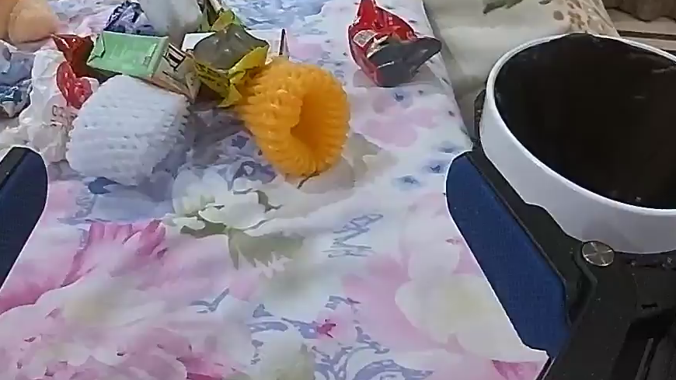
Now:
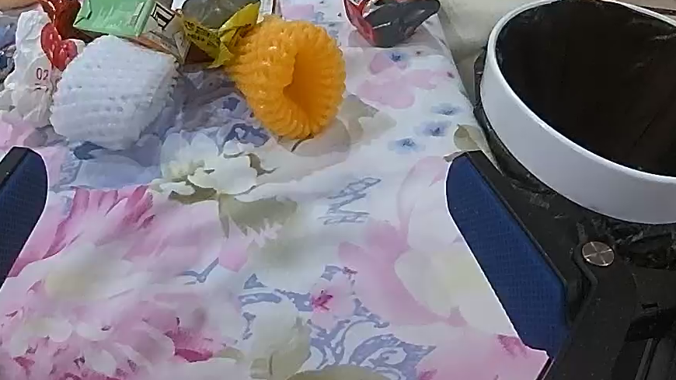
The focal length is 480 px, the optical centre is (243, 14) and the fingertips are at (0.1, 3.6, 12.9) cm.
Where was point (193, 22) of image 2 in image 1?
[203, 63]
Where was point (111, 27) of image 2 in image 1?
[125, 67]
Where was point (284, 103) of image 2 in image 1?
[291, 142]
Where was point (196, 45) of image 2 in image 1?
[206, 85]
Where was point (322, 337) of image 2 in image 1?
[325, 362]
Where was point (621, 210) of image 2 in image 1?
[616, 240]
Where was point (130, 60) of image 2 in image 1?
[143, 99]
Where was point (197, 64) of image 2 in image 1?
[207, 102]
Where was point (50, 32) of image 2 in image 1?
[65, 70]
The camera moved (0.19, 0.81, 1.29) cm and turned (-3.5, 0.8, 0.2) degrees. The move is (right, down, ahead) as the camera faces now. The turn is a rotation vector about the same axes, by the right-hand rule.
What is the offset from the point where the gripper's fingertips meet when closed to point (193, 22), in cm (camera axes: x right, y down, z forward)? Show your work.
Match in image 1: (203, 63)
Lens distortion: small
Corrected for the turn = (203, 63) rotated by (3.5, -0.8, -0.2) degrees = (197, 34)
Shift in y = 34 − 22 = 12 px
Pixels from centre = 34 − 14 = 20 px
Depth = (focal length × move down − pixels from centre × move ahead) / shift = (480 × 0.81 − 20 × 1.29) / 12 = (388.8 − 25.8) / 12 = 363 / 12 = 30.2 cm
Right of the camera = (x − centre x) × depth / focal length = (193 − 243) × 30.2 / 480 = -3.1 cm
Down from the camera = (y − centre y) × depth / focal length = (22 − 14) × 30.2 / 480 = 0.5 cm
From the fingertips = (right, down, depth) − fingertips = (-3.1, 0.5, 30.2) − (0.1, 3.6, 12.9) = (-3.2, -3.1, 17.3) cm
Is that point where the fingertips would close? no
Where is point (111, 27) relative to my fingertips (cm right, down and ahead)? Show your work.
Match in image 1: (125, 67)
Lens distortion: too large to triangulate
Depth by eye ≈ 32.0 cm
Right of the camera ≈ -9.1 cm
Down from the camera ≈ 0.9 cm
From the fingertips = (right, down, depth) − fingertips = (-9.1, 0.9, 32.0) − (0.1, 3.6, 12.9) = (-9.2, -2.7, 19.1) cm
Is that point where the fingertips would close? no
